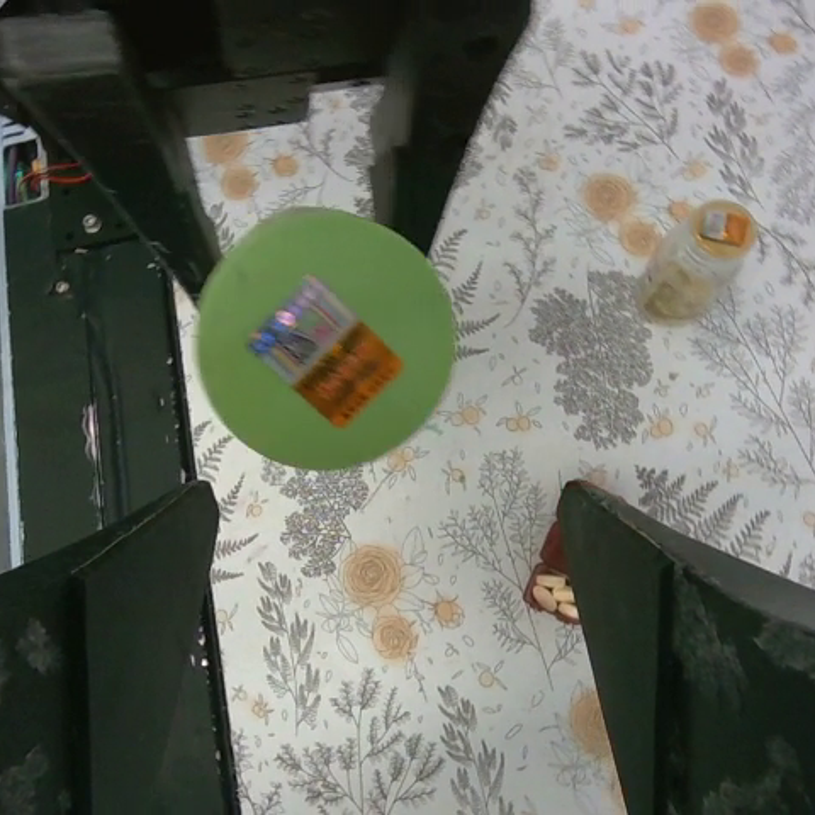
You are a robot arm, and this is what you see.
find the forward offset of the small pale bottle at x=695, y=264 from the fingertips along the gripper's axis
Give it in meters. Roughly 0.240 meters
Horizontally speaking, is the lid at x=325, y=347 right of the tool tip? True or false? False
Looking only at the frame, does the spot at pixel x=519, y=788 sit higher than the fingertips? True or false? False
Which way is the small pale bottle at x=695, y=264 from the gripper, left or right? Right
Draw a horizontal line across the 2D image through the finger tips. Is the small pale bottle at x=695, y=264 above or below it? Above
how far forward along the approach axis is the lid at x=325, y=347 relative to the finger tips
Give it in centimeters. Roughly 0.8 centimeters
